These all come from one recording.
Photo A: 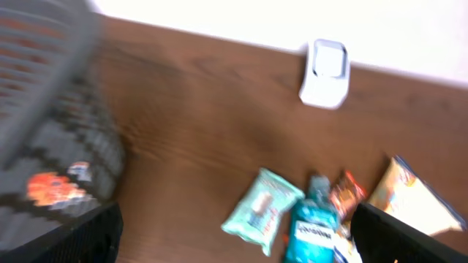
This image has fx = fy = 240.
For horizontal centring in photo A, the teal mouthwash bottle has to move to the left.
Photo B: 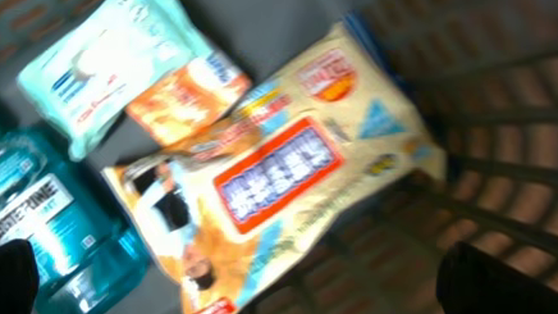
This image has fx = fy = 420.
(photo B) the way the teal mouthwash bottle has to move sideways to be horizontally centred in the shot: right.
